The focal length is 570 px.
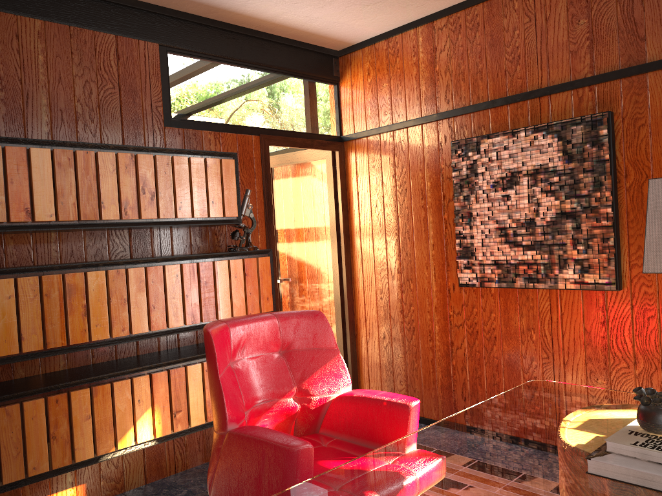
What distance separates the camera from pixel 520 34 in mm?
3115

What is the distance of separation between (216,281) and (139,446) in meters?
0.88

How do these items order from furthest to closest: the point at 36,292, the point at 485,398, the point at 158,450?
the point at 485,398, the point at 158,450, the point at 36,292

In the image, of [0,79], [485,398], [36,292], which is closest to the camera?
[36,292]

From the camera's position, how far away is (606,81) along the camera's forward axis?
2.80 metres

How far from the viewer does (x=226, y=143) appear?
11.3 ft

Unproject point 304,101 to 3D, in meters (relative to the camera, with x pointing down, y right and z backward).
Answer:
(-1.00, -0.18, -3.92)

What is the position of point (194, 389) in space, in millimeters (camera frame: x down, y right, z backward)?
(718, -688, -2900)

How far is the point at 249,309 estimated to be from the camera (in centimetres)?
314

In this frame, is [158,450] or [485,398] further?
[485,398]

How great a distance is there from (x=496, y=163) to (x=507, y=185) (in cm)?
14

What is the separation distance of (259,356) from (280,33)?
229 cm

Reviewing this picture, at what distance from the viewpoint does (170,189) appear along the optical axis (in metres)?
2.84

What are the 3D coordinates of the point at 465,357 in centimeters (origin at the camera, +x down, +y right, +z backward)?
(67, 82, -349)

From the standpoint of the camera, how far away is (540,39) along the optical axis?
119 inches

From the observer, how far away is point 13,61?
2655 mm

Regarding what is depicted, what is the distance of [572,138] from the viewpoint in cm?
288

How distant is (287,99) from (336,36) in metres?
0.53

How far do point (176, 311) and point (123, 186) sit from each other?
66 centimetres

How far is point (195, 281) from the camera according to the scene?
292 centimetres

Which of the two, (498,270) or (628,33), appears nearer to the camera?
(628,33)

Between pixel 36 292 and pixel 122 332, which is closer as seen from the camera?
pixel 36 292

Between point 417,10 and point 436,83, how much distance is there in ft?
1.46
